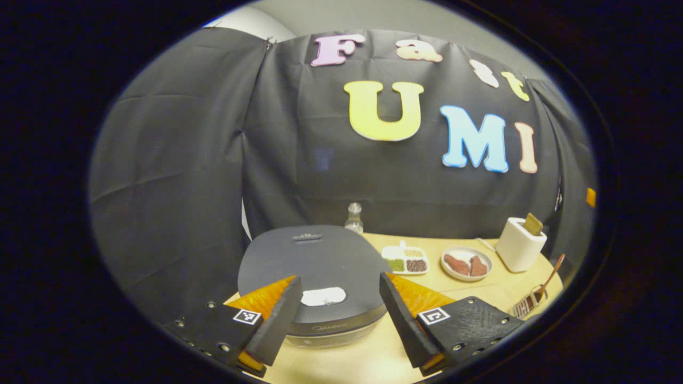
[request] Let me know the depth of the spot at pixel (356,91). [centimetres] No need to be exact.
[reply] ~63 cm
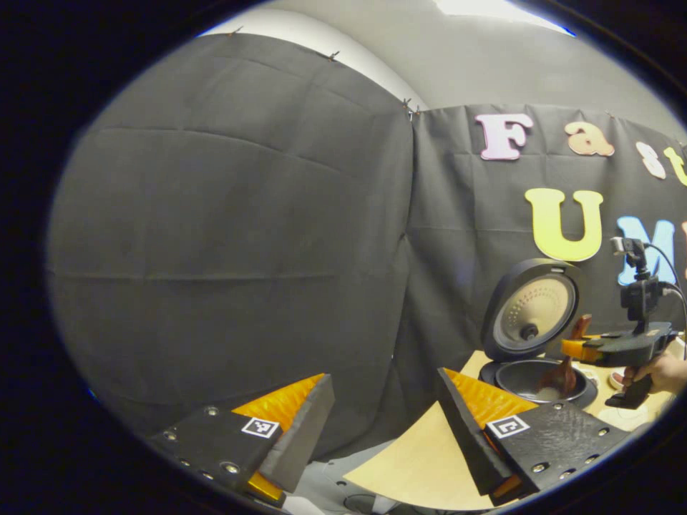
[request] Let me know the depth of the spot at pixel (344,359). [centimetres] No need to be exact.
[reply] ~79 cm
